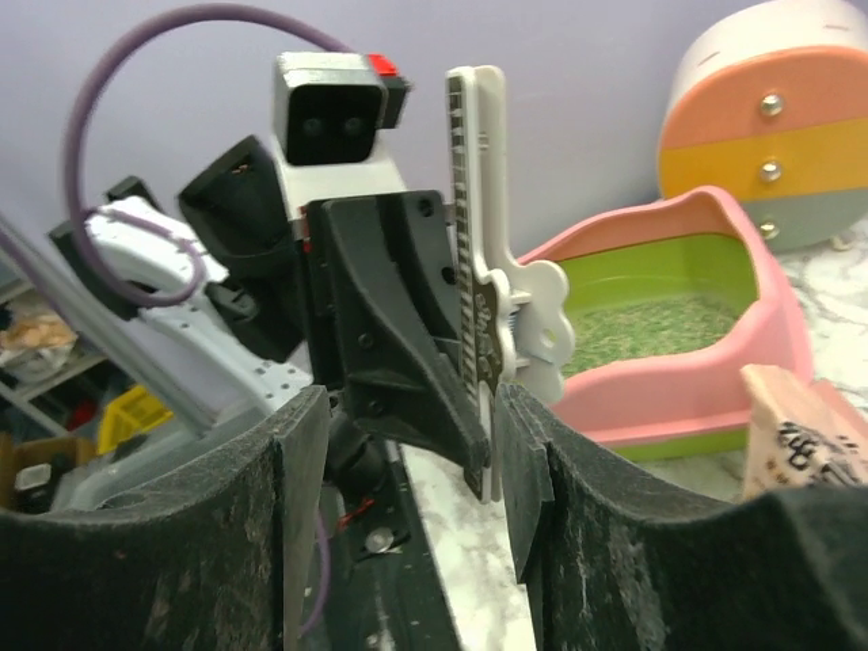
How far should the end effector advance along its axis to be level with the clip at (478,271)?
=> 3.4 cm.
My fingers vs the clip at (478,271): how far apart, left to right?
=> 2.0 cm right.
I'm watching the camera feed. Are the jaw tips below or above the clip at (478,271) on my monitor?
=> Below.
